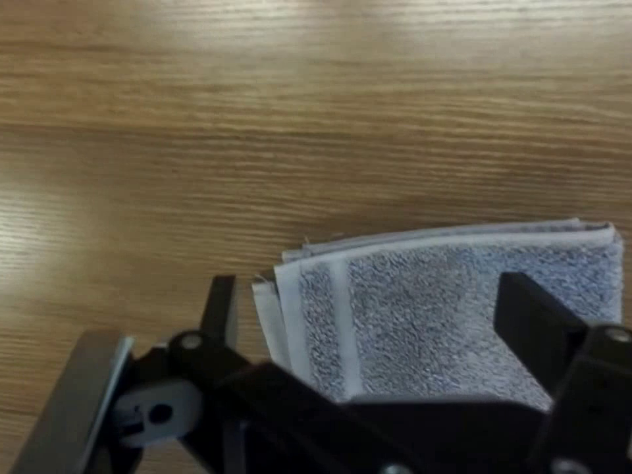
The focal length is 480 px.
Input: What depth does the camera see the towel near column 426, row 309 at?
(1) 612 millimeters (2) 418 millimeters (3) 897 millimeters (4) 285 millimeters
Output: (4)
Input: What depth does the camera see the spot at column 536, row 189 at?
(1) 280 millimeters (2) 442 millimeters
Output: (1)
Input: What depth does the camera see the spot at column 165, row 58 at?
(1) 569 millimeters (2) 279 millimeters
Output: (2)
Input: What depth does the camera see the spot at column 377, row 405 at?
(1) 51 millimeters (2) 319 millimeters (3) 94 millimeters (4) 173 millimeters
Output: (3)
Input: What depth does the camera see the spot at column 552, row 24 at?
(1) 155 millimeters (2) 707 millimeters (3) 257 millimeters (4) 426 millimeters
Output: (3)
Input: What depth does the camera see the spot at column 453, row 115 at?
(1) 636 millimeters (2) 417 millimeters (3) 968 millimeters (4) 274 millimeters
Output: (4)
